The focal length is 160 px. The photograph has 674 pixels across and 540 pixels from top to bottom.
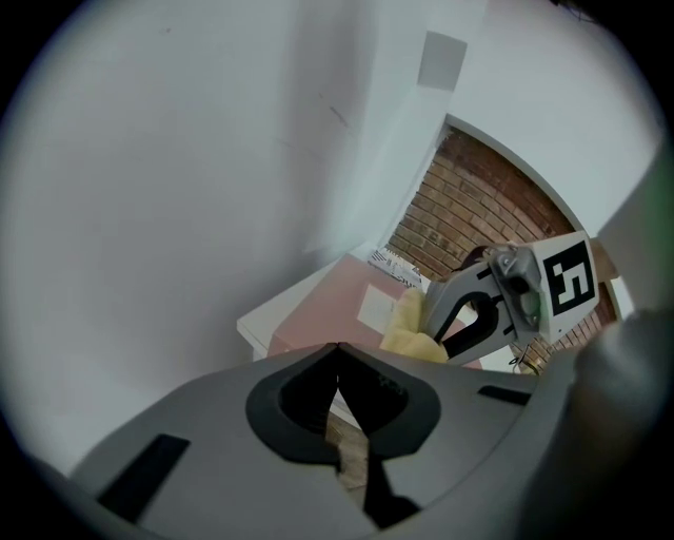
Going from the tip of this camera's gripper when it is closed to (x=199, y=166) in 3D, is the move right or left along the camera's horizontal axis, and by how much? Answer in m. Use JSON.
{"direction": "left", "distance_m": 0.158}

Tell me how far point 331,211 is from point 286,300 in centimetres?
31.8

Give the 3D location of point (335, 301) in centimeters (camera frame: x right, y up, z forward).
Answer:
(0.1, -4.1, 19.5)

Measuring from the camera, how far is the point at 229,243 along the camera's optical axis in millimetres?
222

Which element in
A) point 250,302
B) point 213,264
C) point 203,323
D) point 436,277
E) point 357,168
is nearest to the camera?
point 213,264

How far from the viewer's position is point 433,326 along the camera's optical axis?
13.0cm

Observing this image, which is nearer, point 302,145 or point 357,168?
point 302,145

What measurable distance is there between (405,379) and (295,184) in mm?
317

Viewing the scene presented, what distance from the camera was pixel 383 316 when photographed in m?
0.206

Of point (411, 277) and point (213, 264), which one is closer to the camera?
point (213, 264)

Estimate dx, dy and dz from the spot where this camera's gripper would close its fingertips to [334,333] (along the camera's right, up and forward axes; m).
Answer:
(-0.008, -0.013, 0.044)

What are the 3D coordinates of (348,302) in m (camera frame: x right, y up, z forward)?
(0.017, -0.044, 0.203)

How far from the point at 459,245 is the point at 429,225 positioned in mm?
187

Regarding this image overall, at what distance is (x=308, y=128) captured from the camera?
0.702 feet

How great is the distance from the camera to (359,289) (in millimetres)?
238

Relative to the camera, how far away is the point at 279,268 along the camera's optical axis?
1.236 ft

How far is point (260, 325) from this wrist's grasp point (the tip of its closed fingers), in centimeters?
12.6

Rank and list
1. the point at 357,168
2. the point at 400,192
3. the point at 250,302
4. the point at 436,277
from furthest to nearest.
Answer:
the point at 436,277, the point at 400,192, the point at 357,168, the point at 250,302

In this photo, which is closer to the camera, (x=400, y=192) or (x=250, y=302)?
(x=250, y=302)

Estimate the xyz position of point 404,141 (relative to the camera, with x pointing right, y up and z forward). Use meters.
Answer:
(0.268, 0.484, 0.484)

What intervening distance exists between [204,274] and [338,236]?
0.488 meters

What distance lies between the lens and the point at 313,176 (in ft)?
0.996

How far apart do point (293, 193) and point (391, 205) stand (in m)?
0.443

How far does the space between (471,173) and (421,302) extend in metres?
0.837

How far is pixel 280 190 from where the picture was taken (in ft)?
0.834

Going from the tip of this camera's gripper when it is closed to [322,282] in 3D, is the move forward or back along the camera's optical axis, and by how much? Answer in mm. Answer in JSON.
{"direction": "forward", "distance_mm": 109}

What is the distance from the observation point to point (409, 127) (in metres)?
0.455
